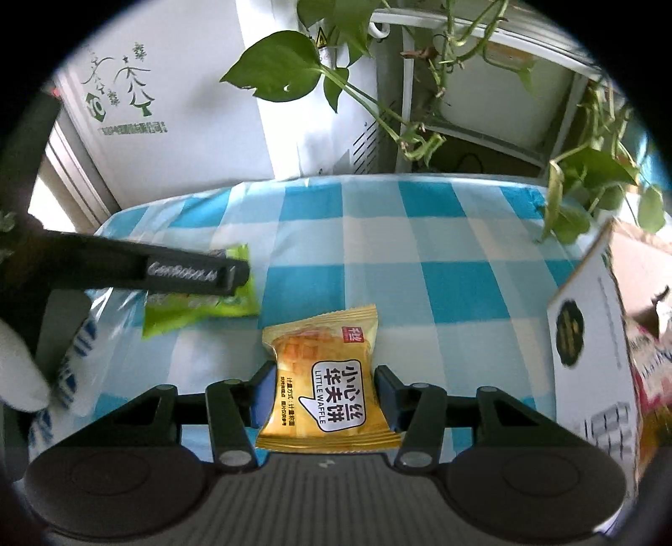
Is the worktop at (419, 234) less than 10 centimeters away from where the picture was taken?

No.

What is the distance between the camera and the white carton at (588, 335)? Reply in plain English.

Roughly 11.8 centimeters.

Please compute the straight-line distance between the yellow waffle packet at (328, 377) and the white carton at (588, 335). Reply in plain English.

~13.8 centimeters

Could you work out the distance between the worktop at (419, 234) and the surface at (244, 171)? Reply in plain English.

~19.2 centimeters

